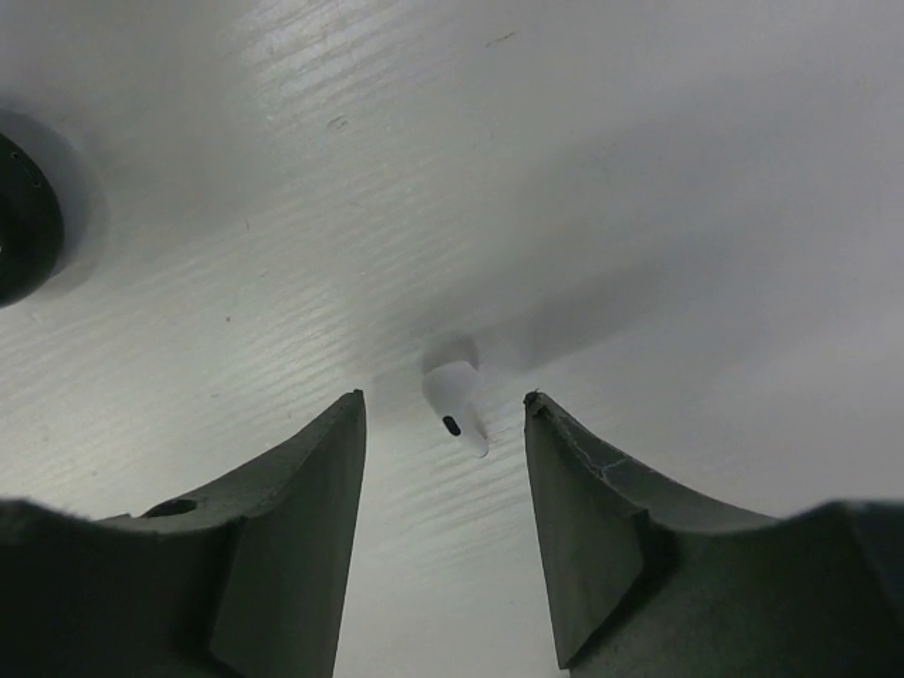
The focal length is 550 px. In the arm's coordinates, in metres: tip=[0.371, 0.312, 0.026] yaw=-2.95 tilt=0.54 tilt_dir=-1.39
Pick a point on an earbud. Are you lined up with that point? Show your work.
Earbud: at (449, 384)
Where the gripper would land: (445, 382)
Offset right in the picture: about 0.001 m
Offset up in the picture: about -0.001 m
Picture right, in the arm's axes = (cos(yaw), sin(yaw)) = (cos(-2.95), sin(-2.95)) = (-0.982, -0.190)
Picture up, in the arm's axes = (-sin(yaw), cos(yaw)) = (0.190, -0.982)
Move = offset right * picture right + offset up * picture up = 0.001 * (-0.982, -0.190) + (-0.001) * (0.190, -0.982) = (-0.001, 0.001) m
Target = tip + move = (0.371, 0.312) + (-0.001, 0.001) = (0.370, 0.313) m
Length of the move = sqrt((-0.001)^2 + 0.001^2) = 0.001 m
Lined up (within 0.02 m)? 0.001 < 0.02, so yes
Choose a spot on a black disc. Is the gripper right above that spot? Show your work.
Black disc: at (30, 208)
Where the gripper would land: (445, 382)
Offset right in the picture: about -0.102 m
Offset up in the picture: about 0.052 m
Picture right, in the arm's axes = (cos(yaw), sin(yaw)) = (cos(-2.95), sin(-2.95)) = (-0.982, -0.190)
Picture up, in the arm's axes = (-sin(yaw), cos(yaw)) = (0.190, -0.982)
Move = offset right * picture right + offset up * picture up = -0.102 * (-0.982, -0.190) + 0.052 * (0.190, -0.982) = (0.110, -0.032) m
Target = tip + move = (0.371, 0.312) + (0.110, -0.032) = (0.481, 0.280) m
Length of the move = sqrt(0.110^2 + (-0.032)^2) = 0.115 m
Lined up (within 0.02 m)? 0.115 >= 0.02, so no
